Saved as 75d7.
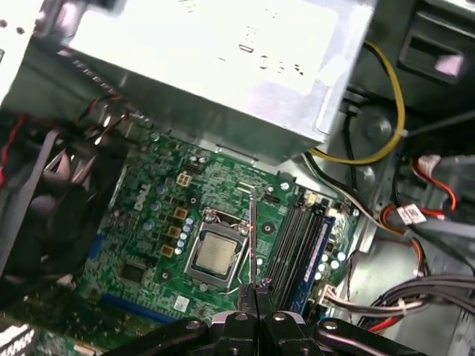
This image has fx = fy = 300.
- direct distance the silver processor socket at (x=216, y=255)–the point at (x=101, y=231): 11.1 cm
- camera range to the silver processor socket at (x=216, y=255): 27.3 cm
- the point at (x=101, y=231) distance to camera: 27.6 cm
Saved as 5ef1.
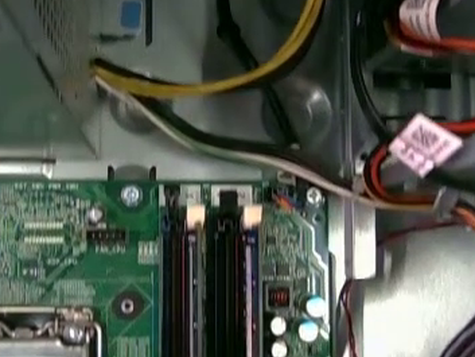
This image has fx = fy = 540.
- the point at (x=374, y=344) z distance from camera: 23.4 cm
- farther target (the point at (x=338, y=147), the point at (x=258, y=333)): the point at (x=338, y=147)
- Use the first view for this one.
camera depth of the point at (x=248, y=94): 14.0 cm
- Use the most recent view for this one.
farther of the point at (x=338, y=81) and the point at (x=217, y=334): the point at (x=338, y=81)
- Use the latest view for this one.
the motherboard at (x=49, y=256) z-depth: 20.1 cm
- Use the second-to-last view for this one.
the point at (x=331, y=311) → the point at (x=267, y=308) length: 20.5 cm
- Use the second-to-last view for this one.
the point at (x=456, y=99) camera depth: 23.5 cm
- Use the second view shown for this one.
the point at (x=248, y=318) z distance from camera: 19.3 cm
